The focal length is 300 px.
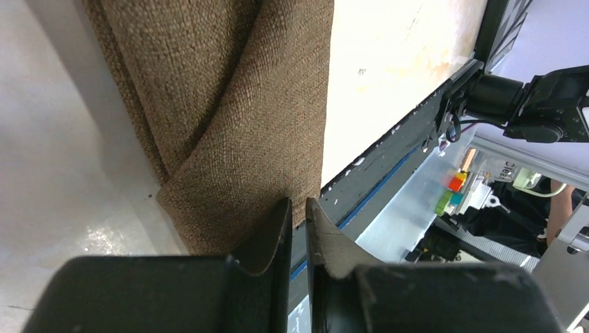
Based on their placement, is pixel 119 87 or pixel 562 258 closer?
pixel 119 87

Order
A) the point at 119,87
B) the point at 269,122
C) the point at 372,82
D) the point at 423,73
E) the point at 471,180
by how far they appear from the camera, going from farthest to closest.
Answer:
1. the point at 471,180
2. the point at 423,73
3. the point at 372,82
4. the point at 269,122
5. the point at 119,87

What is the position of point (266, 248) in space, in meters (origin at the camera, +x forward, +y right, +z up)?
(0.084, -0.009, -0.023)

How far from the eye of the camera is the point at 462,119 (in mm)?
450

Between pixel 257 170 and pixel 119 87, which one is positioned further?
pixel 257 170

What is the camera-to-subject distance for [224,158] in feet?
0.301

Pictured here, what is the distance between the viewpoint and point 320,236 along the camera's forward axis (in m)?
0.094

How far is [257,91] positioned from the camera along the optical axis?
0.089m

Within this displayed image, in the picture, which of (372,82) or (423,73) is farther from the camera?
(423,73)

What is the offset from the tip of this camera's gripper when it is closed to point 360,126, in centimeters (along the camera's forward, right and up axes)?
(7.9, 4.6, 5.0)

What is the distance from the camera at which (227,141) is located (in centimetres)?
8.9

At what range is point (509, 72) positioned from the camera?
665mm

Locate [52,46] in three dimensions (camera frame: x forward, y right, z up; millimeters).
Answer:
(71, -59, 29)

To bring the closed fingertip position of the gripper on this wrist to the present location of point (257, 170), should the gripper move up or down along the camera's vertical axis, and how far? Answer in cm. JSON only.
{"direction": "up", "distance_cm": 1.8}

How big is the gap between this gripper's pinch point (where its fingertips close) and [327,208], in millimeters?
98

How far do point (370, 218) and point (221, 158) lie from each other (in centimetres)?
27.9

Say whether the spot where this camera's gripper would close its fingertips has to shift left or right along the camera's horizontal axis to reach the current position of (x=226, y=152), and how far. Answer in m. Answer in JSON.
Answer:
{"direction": "left", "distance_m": 0.022}

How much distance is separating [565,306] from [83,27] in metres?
0.104

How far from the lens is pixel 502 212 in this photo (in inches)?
56.90

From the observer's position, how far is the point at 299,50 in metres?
0.099

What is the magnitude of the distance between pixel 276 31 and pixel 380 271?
0.233 feet

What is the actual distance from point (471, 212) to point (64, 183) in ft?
5.749

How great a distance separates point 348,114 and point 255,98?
0.125 m

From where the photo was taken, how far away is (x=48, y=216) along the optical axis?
8.7 centimetres

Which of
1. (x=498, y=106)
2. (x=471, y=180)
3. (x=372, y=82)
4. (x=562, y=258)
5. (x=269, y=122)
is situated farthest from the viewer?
(x=471, y=180)

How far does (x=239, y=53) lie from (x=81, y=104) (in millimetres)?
45

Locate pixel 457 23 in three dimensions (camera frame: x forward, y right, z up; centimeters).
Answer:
(29.8, 15.8, 14.3)
